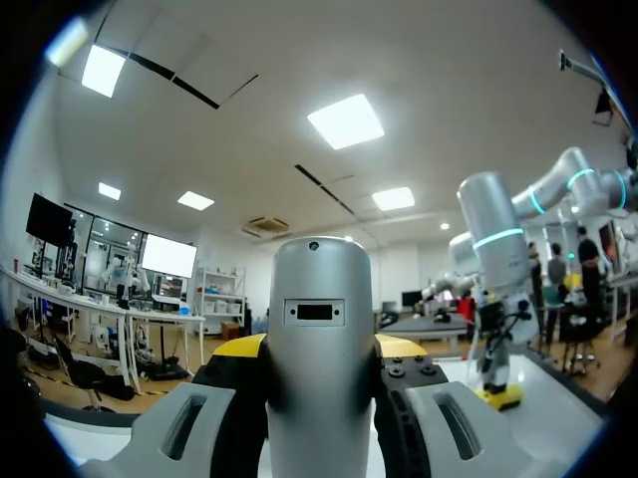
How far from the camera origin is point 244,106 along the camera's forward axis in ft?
5.236

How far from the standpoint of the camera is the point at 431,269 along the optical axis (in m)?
4.389

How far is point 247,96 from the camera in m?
1.484

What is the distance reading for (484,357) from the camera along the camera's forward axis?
0.670ft

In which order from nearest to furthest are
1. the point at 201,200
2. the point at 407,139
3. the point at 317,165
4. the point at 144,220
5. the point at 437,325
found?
1. the point at 437,325
2. the point at 407,139
3. the point at 317,165
4. the point at 201,200
5. the point at 144,220

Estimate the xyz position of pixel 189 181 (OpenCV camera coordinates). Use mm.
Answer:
(-2102, -1018, 2715)

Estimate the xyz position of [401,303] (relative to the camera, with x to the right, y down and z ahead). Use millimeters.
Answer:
(1731, 1276, 4419)

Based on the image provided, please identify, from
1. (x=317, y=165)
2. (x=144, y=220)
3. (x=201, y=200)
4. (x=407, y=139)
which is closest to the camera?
(x=407, y=139)

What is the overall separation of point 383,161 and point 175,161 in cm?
281.2

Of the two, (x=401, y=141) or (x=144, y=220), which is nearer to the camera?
(x=401, y=141)

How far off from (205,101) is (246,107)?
16.96 inches

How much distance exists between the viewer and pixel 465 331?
3.846 ft

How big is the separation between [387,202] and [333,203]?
0.935 meters

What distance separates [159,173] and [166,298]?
202.6cm

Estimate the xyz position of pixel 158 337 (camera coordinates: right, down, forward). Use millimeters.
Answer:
(-2975, 1623, 2647)

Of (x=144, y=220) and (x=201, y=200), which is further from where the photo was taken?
(x=144, y=220)

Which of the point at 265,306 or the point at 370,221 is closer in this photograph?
the point at 370,221

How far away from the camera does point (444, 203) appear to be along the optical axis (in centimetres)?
338.5

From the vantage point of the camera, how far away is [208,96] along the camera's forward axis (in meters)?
1.380

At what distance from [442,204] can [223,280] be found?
4939 millimetres

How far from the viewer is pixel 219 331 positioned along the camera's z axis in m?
4.006

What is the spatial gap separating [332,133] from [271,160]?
935 mm

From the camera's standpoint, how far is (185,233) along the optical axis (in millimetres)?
4483
